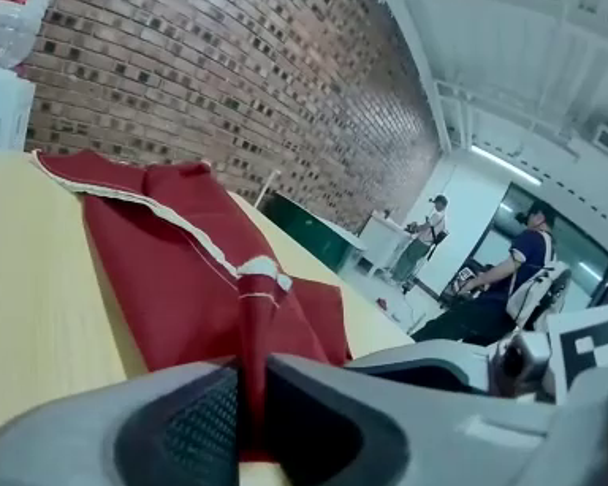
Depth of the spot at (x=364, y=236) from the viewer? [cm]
349.3cm.
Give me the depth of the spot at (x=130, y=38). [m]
0.639m.
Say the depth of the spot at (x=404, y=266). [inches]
137.0in.
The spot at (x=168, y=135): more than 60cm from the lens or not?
Yes.
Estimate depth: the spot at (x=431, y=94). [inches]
107.9in.
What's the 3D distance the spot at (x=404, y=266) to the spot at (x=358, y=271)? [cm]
72.5cm.
